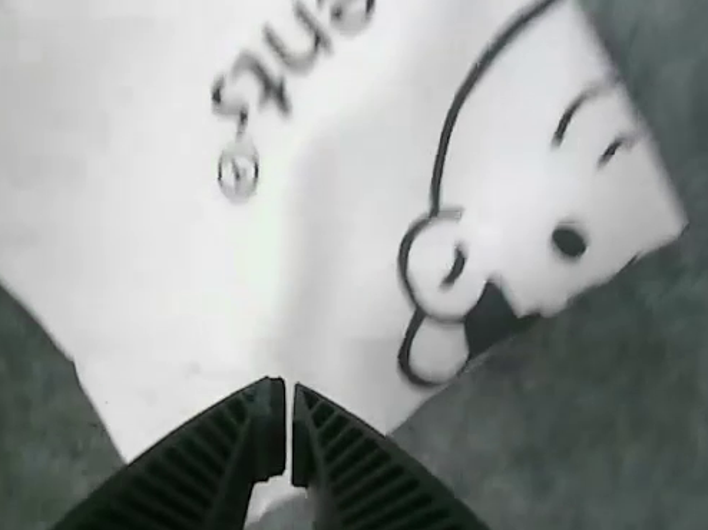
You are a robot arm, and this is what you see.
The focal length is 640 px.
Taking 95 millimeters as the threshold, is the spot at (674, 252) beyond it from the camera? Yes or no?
yes
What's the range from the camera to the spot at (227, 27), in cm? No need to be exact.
16 centimeters
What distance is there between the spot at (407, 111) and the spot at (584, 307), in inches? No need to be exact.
3 inches
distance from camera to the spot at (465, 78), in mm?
168 millimeters
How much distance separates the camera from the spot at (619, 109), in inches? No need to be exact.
7 inches
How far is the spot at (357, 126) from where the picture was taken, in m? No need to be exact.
0.17 meters
